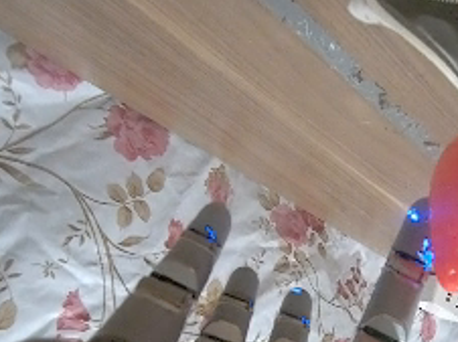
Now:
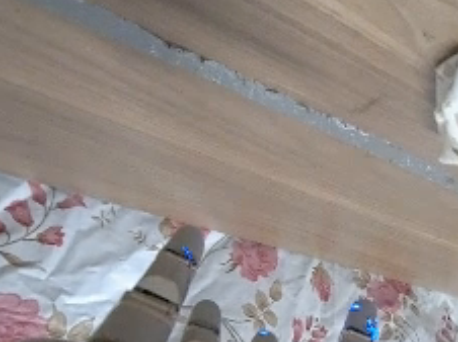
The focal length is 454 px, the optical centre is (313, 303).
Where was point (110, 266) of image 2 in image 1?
out of view
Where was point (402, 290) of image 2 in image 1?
[312, 225]
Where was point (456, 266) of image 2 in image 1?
[370, 210]
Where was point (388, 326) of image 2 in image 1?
[286, 259]
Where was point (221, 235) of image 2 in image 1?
[98, 92]
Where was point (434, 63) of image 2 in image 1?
out of view
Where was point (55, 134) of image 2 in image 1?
out of view
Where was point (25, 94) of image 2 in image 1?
out of view
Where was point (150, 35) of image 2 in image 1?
out of view
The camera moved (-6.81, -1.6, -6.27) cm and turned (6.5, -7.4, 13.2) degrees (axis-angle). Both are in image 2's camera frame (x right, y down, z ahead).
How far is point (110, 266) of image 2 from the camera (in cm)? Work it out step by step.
Match in image 1: out of view, so can't triangulate
Depth by eye: about 45.6 cm
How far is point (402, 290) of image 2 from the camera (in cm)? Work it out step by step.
Match in image 1: (312, 225)
Lens distortion: small, but non-square pixels can throw off triangulation
Depth by eye: about 66.9 cm
